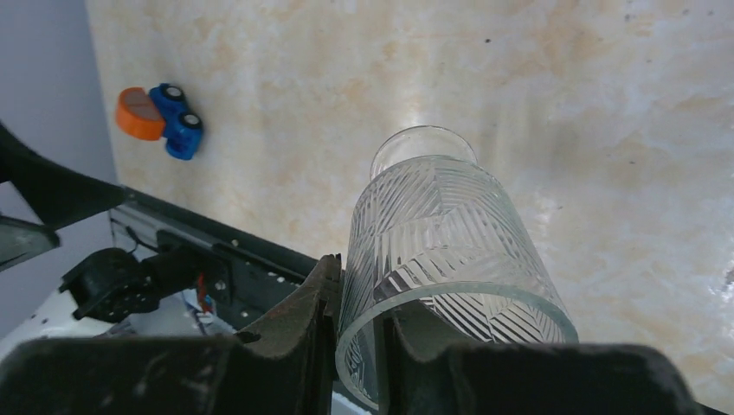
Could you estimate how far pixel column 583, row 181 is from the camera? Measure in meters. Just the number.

0.24

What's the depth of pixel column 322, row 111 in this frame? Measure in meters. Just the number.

0.35

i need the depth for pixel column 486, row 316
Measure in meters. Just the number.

0.13

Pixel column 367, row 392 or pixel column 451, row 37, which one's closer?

pixel column 367, row 392

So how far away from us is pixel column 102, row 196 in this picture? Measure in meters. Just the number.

0.31

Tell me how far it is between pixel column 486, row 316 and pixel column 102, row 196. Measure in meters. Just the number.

0.33

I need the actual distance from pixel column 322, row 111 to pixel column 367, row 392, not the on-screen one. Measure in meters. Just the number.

0.28

